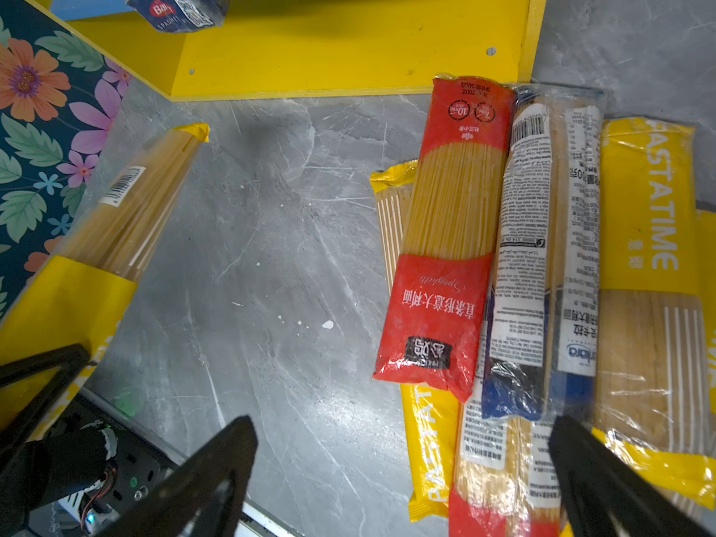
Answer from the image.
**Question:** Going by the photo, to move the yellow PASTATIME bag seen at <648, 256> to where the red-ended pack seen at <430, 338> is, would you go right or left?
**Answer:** left

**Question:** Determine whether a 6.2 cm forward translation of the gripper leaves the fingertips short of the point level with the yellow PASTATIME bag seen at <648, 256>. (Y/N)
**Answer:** Y.

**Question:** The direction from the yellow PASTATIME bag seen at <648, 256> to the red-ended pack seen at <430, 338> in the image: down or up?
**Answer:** down

